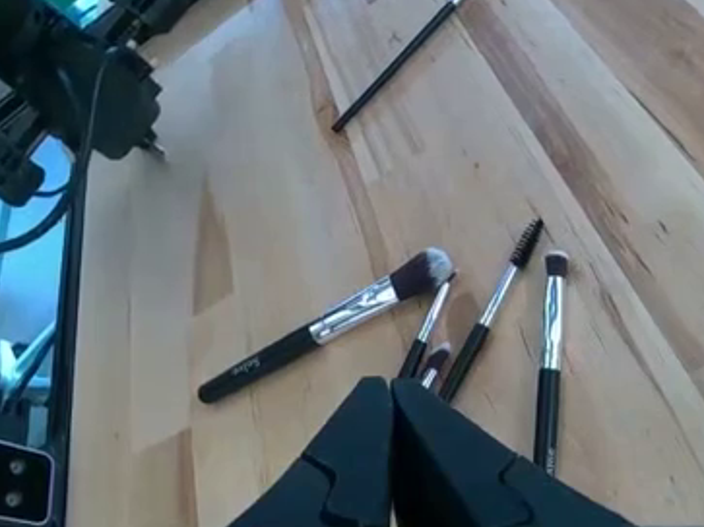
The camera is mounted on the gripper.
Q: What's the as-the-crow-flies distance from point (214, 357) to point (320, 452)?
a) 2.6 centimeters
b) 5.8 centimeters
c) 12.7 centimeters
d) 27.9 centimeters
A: d) 27.9 centimeters
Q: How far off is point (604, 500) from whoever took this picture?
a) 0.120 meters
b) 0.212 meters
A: b) 0.212 meters
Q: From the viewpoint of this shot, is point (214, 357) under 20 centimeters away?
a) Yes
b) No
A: b) No
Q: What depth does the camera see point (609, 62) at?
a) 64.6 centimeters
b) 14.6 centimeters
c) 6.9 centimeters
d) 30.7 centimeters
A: d) 30.7 centimeters
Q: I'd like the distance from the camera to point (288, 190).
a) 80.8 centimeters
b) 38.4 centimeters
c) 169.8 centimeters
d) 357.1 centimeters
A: b) 38.4 centimeters
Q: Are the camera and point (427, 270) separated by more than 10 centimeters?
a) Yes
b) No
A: a) Yes
